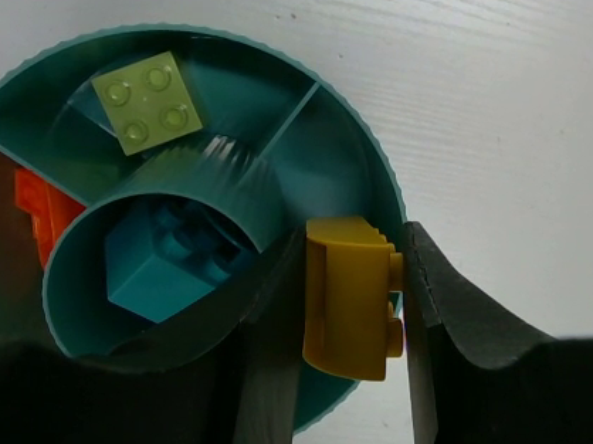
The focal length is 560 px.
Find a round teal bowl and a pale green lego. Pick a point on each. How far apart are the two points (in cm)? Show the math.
Round teal bowl: pixel (298, 159), depth ≈ 21.6 cm
Pale green lego: pixel (143, 95), depth ≈ 21.0 cm
Offset across the image ≈ 6.2 cm
Depth offset = 21.6 − 21.0 = 0.6 cm
Distance = √(offset across the image² + depth offset²) = √(6.2² + 0.6²) = 6.2 cm
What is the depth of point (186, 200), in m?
0.182
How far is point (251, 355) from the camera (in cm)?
7.5
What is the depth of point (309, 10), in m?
0.259
